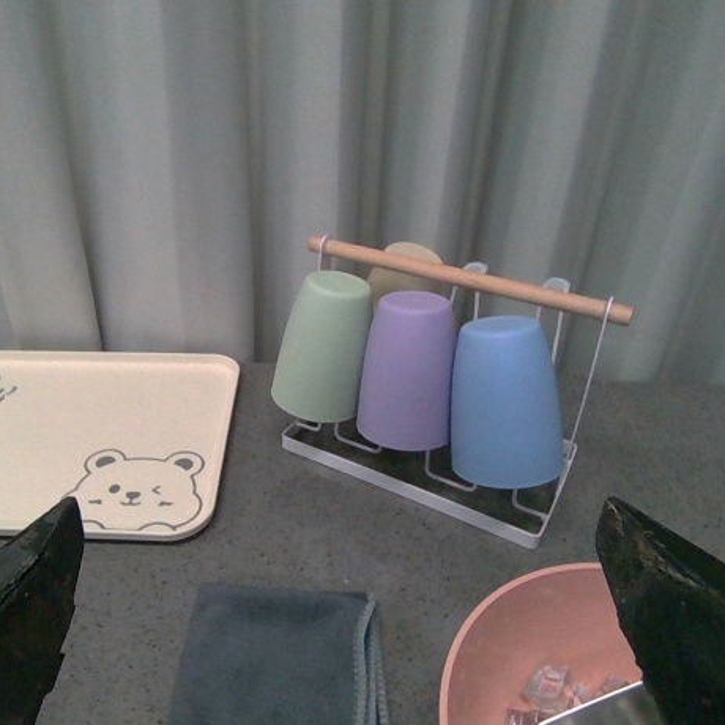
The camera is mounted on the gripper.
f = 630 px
What's the left-right, up-down, front-back correction to get the jaws on the pink bowl seen at <513, 651>? -> Move the gripper 11.5cm to the right, 21.9cm down and 13.3cm forward.
Measure how far the cup stand seen at <434, 484> is from the gripper's fingertips. -> roughly 44.1cm
